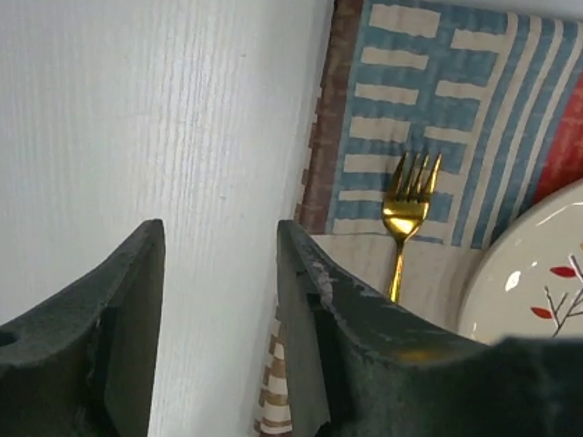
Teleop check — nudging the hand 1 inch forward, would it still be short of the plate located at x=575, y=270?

yes

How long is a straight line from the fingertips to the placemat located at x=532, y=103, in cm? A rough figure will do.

20 centimeters

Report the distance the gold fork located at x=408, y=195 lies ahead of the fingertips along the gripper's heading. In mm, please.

91 millimeters

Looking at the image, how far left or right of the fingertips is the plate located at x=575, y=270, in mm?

right: 194 millimeters

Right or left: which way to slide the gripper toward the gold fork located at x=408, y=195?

right

